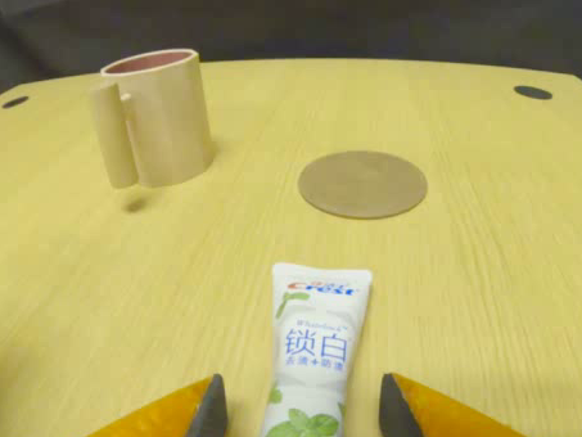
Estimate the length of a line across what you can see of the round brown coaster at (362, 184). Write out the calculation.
Real size ~ 9.2 cm
Opposite edges: (298, 181), (427, 188)
Size in pixels = sqrt((427 - 298)**2 + (188 - 181)**2) = 129 px
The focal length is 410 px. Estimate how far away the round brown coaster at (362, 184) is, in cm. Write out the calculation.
Distance from the camera = focal length * real size / size in pixels = 410 * 9.2 / 129 = 29.2 cm
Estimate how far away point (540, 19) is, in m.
0.508
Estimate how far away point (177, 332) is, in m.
0.184
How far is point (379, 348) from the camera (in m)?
0.173
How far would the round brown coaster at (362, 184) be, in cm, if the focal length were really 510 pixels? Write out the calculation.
Distance from the camera = focal length * real size / size in pixels = 510 * 9.2 / 129 = 36.4 cm
